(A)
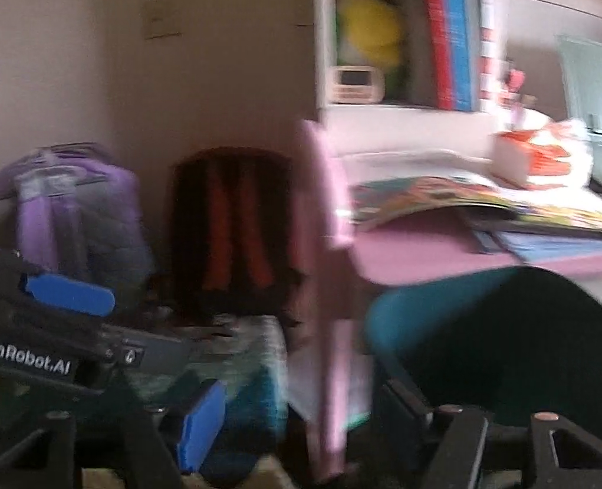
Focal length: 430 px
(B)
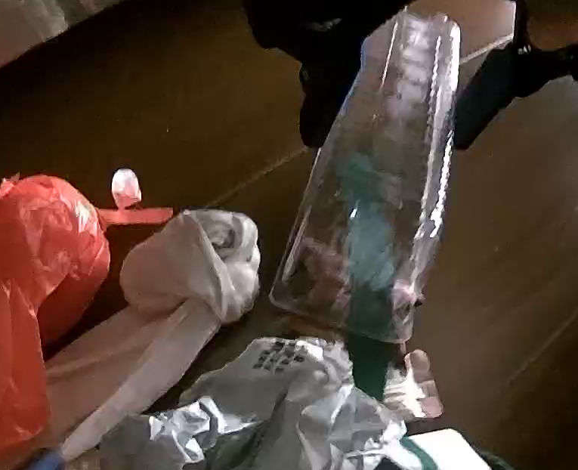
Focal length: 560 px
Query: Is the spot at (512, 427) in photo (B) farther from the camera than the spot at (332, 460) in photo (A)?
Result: Nope.
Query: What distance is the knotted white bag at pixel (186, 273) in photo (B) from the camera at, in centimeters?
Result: Roughly 20.3 centimetres.
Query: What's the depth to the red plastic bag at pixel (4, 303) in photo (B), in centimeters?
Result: Roughly 17.2 centimetres.
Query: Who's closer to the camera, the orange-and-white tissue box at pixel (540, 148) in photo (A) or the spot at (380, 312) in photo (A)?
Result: The spot at (380, 312) in photo (A).
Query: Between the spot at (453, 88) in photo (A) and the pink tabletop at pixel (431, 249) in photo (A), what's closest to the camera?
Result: The pink tabletop at pixel (431, 249) in photo (A).
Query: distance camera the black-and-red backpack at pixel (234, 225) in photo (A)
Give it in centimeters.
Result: Roughly 85.3 centimetres.
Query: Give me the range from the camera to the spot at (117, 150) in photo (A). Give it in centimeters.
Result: Roughly 86.0 centimetres.
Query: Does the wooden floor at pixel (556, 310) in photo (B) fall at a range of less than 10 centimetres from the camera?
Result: Nope.
